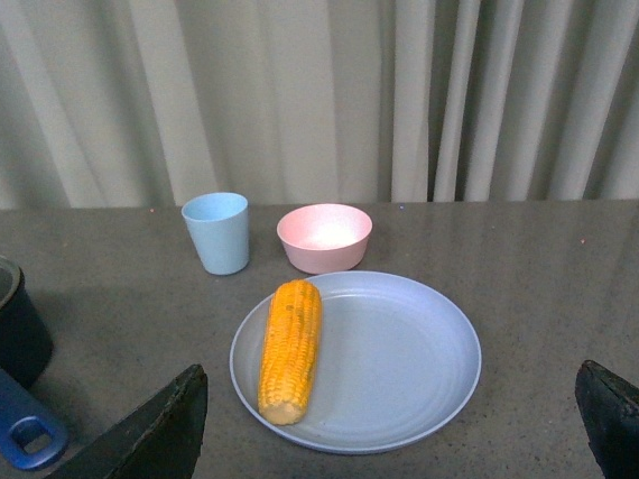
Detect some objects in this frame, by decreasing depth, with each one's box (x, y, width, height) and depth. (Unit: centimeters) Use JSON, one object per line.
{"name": "pink bowl", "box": [277, 204, 95, 70], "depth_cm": 61.2}
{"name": "light blue cup", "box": [182, 192, 67, 83], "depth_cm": 50.1}
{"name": "light grey plate", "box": [230, 271, 251, 183], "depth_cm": 41.9}
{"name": "yellow corn cob", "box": [258, 279, 64, 146], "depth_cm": 38.7}

